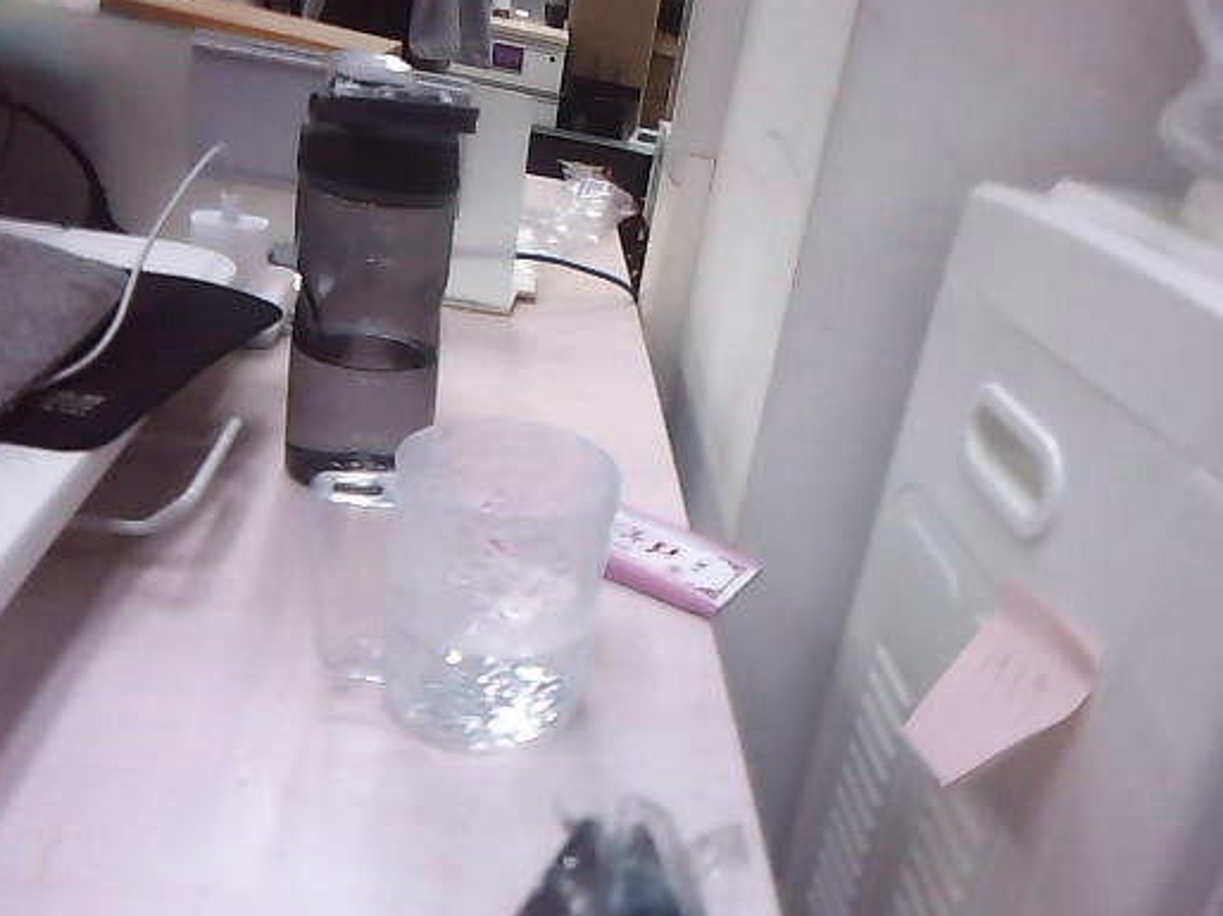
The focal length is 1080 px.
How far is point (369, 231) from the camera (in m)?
0.505
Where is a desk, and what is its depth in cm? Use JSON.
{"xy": [217, 857], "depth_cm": 32.7}
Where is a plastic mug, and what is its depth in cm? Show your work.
Location: (496, 581)
Edges: (479, 751), (513, 422)
Apparent size = √((513 − 479)² + (751 − 422)²) = 331 px
Physical size ≈ 12.2 cm
Depth = focal length × physical size ÷ apparent size = 1080 × 12.2 ÷ 331 = 39.8 cm
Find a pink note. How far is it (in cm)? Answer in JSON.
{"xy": [1000, 688], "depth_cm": 40.6}
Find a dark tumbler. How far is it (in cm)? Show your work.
Location: (377, 260)
Edges: (339, 473), (396, 70)
Apparent size = √((396 − 339)² + (473 − 70)²) = 407 px
Physical size ≈ 20.0 cm
Depth = focal length × physical size ÷ apparent size = 1080 × 20.0 ÷ 407 = 53.1 cm
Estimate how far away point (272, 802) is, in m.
0.350
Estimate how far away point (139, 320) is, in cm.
52.3
